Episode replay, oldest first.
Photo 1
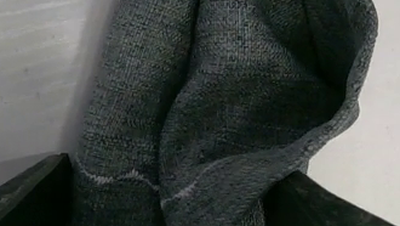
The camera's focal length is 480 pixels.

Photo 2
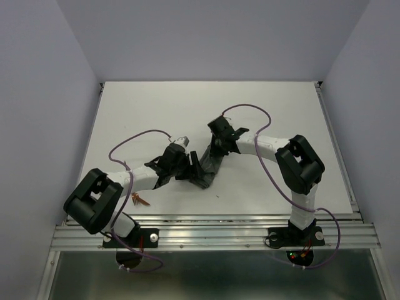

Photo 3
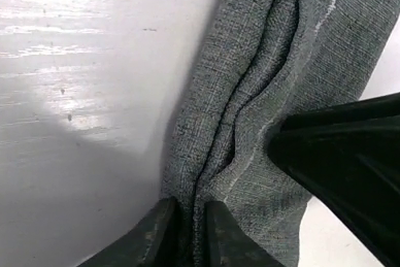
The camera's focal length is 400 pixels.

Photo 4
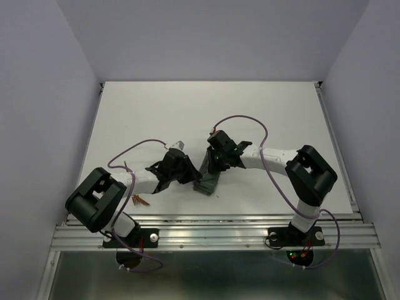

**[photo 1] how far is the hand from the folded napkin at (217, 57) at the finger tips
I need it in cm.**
about 3.7 centimetres

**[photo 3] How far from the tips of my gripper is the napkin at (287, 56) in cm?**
about 6.7 centimetres

